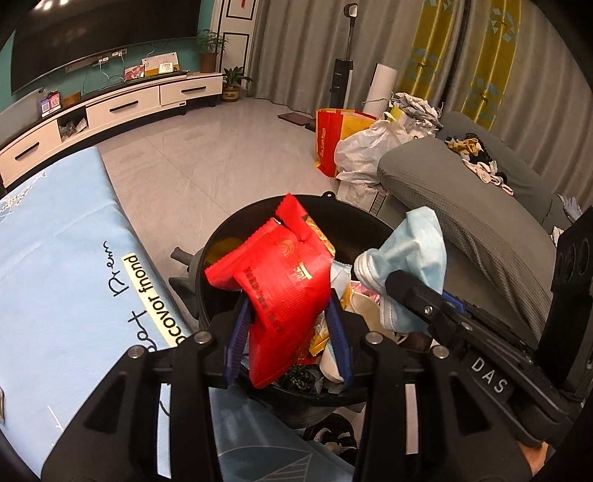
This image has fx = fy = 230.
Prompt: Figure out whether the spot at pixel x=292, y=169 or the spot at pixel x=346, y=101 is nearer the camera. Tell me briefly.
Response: It's the spot at pixel x=292, y=169.

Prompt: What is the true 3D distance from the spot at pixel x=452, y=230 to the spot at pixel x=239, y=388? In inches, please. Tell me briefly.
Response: 22.1 in or so.

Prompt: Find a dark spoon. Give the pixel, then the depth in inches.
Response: I can't see the dark spoon here.

